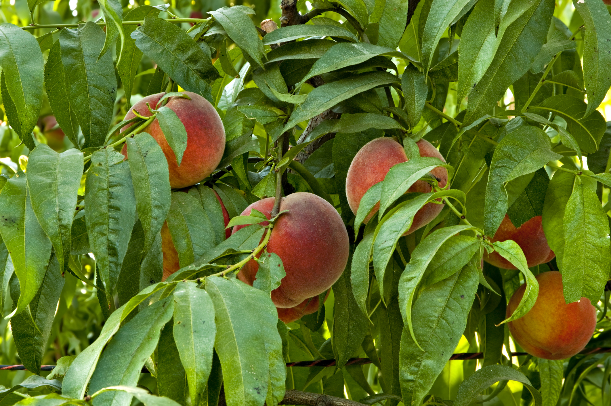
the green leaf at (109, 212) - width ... 30 mm
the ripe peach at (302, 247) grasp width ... 78 mm
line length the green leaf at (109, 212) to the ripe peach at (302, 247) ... 133 mm
